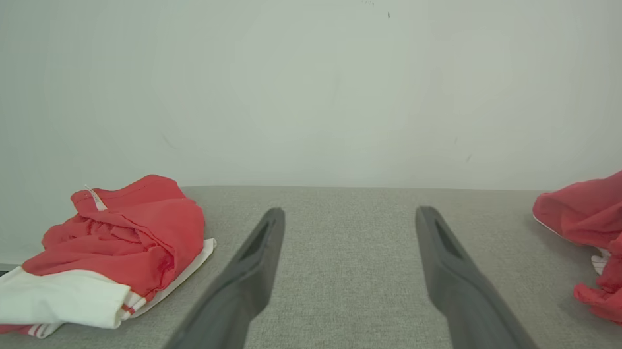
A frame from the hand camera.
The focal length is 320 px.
**Question:** In this picture, how far from the camera is the folded garment at (x=101, y=253) (inches)? Use a full sentence.
**Answer:** The camera's distance to the folded garment at (x=101, y=253) comes out to 11.9 in.

**Question:** Give me the depth of the surface at (x=377, y=148). Give it in inches. Use a full sentence.
**Answer:** Looking through the camera, the surface at (x=377, y=148) is about 24.8 in away.

**Question:** Which is at less depth: the surface at (x=144, y=328) or the surface at (x=434, y=24)? Use a full sentence.
**Answer:** In the comparison between the surface at (x=144, y=328) and the surface at (x=434, y=24), the closer to the camera is the surface at (x=144, y=328).

**Question:** distance from camera to the surface at (x=422, y=81) (inches)? Use a full sentence.
**Answer:** The surface at (x=422, y=81) appears at a camera distance of 22.9 in.

